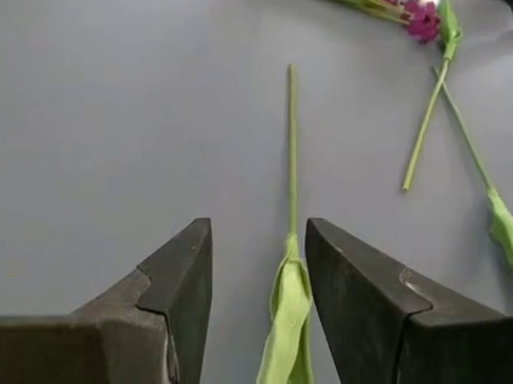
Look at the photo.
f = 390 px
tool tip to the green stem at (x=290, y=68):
10.9in
